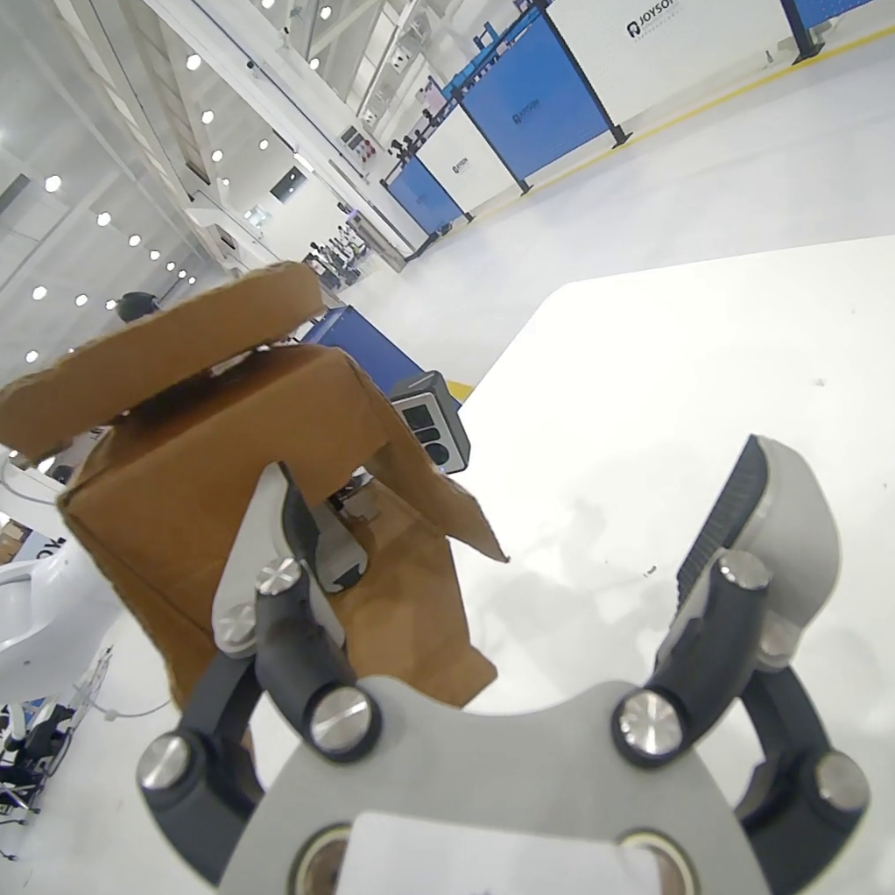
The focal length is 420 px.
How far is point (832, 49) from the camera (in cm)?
204.0
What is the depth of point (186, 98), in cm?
419.9
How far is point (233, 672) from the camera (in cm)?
7.6
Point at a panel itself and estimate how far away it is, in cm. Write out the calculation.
Location: (531, 105)
Endpoints: (502, 57), (560, 156)
Apparent size = √((560 - 502)² + (156 - 57)²) = 115 px
Actual size ≈ 89.1 cm
Distance from the camera = focal length · actual size / apparent size = 420 · 89.1 / 115 = 325.4 cm
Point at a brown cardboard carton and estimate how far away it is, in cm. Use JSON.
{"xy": [157, 503], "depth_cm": 10.1}
